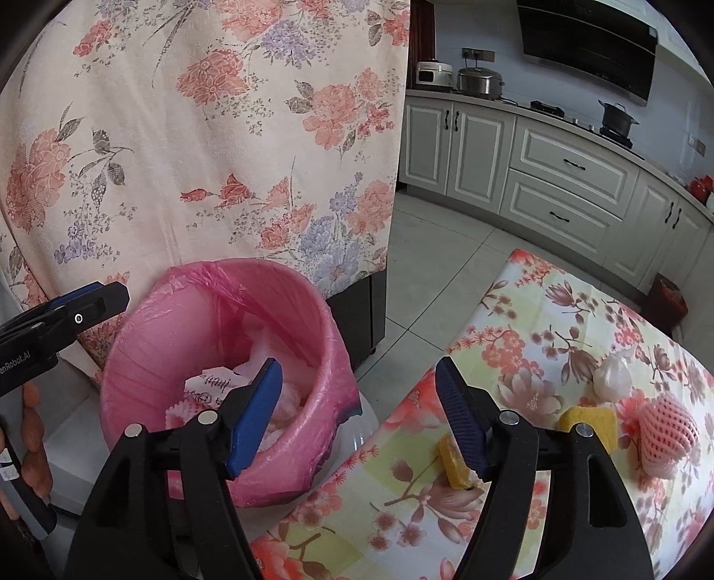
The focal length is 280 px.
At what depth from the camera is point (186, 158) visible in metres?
0.246

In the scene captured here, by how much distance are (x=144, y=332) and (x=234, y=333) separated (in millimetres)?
127

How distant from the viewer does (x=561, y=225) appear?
3.974 feet

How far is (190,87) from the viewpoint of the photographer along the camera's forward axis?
19.7cm

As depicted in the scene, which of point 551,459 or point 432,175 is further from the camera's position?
point 432,175

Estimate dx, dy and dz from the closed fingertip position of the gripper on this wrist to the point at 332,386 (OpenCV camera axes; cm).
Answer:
(-1.9, 2.7, 5.5)

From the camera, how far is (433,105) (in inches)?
52.26

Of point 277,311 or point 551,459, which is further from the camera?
point 277,311

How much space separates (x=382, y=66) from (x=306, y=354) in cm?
49.8

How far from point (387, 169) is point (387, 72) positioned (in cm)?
20.6

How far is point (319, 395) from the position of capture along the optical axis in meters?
0.165

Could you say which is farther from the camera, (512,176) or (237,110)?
(512,176)

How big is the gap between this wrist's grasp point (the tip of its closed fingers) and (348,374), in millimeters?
108

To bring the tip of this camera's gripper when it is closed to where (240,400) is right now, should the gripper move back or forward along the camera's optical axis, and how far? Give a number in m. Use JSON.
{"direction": "back", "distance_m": 0.044}

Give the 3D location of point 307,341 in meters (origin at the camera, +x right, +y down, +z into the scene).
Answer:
(-0.060, 0.055, 0.315)

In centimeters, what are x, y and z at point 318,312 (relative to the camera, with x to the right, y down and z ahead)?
(-3.2, 1.4, 22.1)

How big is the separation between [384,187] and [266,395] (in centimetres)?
52.1

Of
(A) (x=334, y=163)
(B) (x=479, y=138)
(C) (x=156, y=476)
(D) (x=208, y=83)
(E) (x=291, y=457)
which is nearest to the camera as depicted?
(C) (x=156, y=476)

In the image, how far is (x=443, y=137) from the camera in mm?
1422

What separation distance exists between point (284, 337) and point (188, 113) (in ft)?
0.991

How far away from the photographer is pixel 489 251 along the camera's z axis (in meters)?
1.388

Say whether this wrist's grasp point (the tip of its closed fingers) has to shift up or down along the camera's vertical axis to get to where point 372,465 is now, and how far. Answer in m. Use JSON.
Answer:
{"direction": "down", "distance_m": 0.103}

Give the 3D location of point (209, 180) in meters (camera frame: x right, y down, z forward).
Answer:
(-0.183, -0.141, 0.283)

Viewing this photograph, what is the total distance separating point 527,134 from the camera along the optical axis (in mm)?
1068

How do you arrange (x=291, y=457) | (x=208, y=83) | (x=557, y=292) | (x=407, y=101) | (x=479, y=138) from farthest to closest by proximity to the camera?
(x=407, y=101) > (x=479, y=138) > (x=557, y=292) > (x=208, y=83) > (x=291, y=457)

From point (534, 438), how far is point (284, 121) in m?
0.403

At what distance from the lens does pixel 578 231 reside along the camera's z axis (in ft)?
3.759
